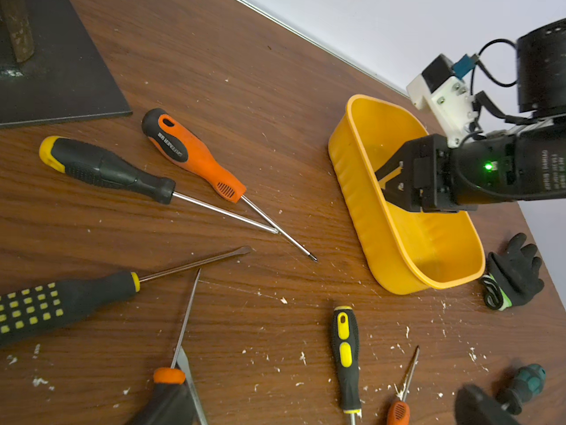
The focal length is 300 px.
Seen from the camera, the spot at pixel (x=63, y=176) lies at a depth of 24.8 centimetres.
How much farther the spot at pixel (x=285, y=348) is than the spot at pixel (x=494, y=413) from the camera: 19.2 centimetres.
Looking through the camera, the spot at pixel (x=310, y=82) is about 46.6 centimetres away.
The distance from the camera to the spot at pixel (x=71, y=213) is 23.8 centimetres.
